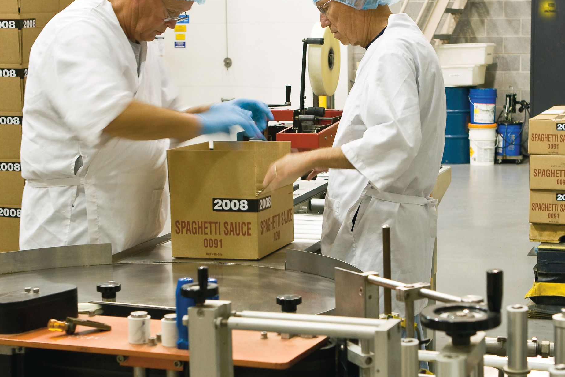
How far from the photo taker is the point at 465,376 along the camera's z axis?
0.96m

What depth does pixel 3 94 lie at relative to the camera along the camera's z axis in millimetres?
4159

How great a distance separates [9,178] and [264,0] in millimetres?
5506

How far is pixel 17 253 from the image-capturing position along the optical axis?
87.3 inches

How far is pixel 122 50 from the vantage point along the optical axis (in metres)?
2.43

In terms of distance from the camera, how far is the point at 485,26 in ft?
30.2

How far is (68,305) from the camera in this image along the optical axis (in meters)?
1.37

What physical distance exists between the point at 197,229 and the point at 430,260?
83 centimetres

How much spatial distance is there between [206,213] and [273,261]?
0.20 m

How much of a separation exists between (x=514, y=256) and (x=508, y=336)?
14.7 ft

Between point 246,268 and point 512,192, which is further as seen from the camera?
point 512,192

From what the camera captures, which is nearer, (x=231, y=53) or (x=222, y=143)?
(x=222, y=143)

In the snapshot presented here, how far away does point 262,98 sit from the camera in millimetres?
9544

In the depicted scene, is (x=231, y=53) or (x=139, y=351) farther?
(x=231, y=53)

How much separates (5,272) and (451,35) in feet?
24.7

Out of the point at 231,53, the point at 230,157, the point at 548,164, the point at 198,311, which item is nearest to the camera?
the point at 198,311

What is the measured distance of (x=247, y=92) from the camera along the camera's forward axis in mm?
9516

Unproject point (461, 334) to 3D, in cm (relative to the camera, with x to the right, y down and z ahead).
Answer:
(18, 15, 96)

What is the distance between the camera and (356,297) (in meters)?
1.27

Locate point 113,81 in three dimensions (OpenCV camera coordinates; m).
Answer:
(-0.40, -0.25, 2.29)

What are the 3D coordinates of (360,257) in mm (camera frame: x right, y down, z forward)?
(209, 187, 2563)

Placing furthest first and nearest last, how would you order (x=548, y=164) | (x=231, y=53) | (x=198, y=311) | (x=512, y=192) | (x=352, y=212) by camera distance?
(x=231, y=53) > (x=512, y=192) > (x=548, y=164) > (x=352, y=212) > (x=198, y=311)

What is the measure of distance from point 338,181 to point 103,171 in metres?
0.62
